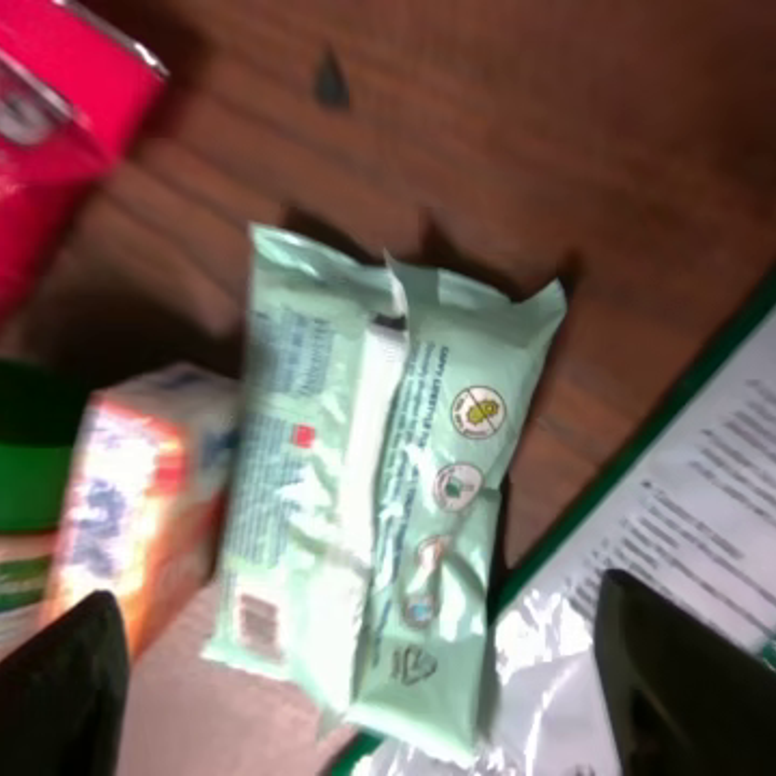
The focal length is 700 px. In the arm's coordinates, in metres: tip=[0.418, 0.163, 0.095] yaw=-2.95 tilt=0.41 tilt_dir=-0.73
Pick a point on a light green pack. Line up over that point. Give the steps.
Light green pack: pixel (382, 507)
Spot straight below the gripper: (430, 491)
Gap right in the image ≈ -0.012 m
Gap up in the image ≈ -0.006 m
Image right, in the arm's axes = (cos(yaw), sin(yaw)) = (cos(-2.95), sin(-2.95)) = (-0.982, -0.190)
Image up, in the arm's axes = (-sin(yaw), cos(yaw)) = (0.190, -0.982)
Move = gap right * image right + gap up * image up = -0.012 * (-0.982, -0.190) + (-0.006) * (0.190, -0.982) = (0.011, 0.008) m
New position = tip + move = (0.418, 0.163) + (0.011, 0.008) = (0.429, 0.171) m
Length of the move = sqrt(0.011^2 + 0.008^2) = 0.014 m
Lined up before the move (within 0.02 m)? 0.014 < 0.02, so yes
